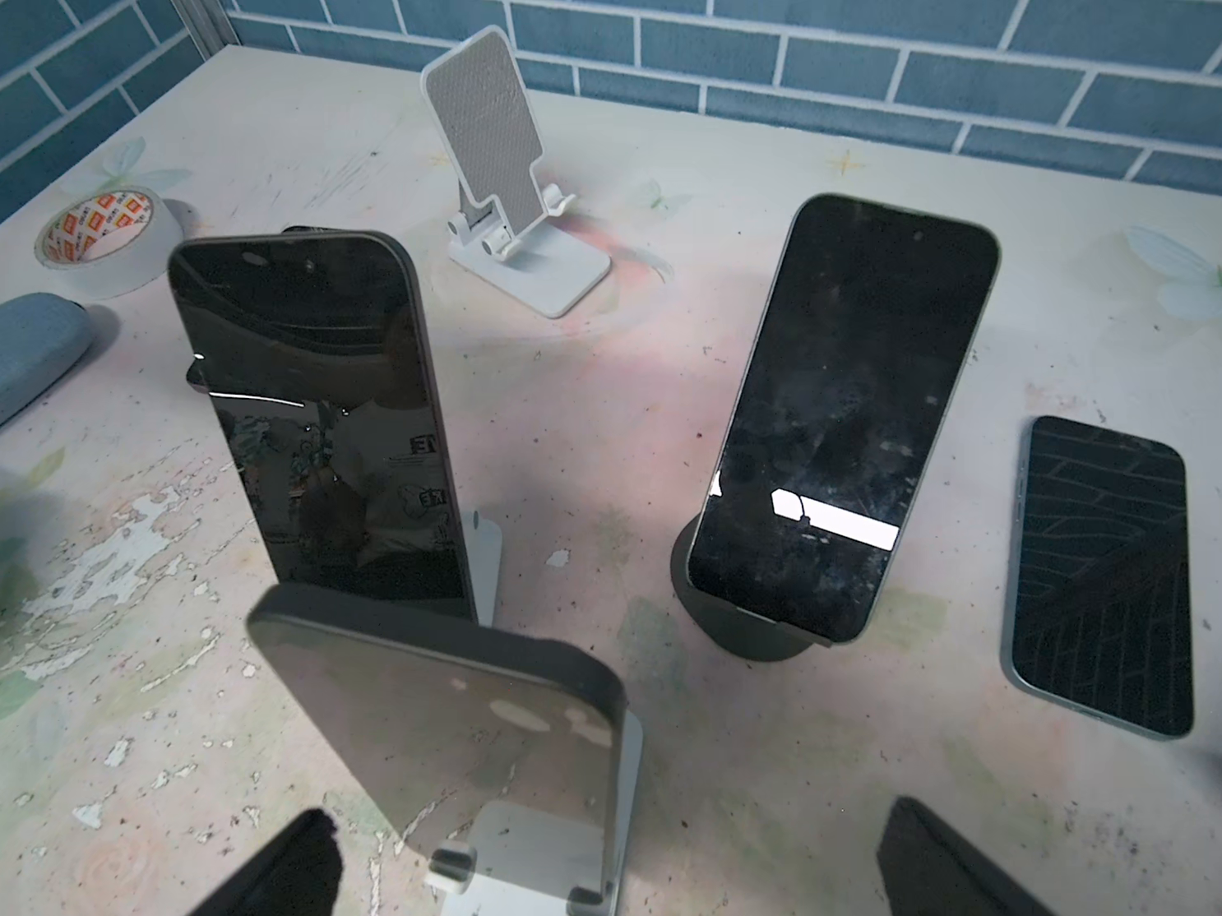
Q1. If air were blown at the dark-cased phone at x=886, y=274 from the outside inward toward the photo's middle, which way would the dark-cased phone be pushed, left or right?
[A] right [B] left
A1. B

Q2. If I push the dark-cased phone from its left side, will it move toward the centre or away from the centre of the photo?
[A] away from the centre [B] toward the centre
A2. A

